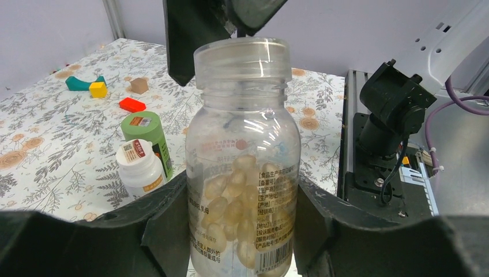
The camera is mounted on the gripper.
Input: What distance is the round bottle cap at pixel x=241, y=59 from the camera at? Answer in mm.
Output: Roughly 85 millimeters from the viewpoint.
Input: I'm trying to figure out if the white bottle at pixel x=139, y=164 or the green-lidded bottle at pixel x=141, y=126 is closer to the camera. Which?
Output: The nearer one is the white bottle.
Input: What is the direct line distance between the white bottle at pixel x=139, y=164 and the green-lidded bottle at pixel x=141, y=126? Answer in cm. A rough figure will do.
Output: Close to 7 centimeters.
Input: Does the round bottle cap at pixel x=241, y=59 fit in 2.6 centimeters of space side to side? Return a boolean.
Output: true
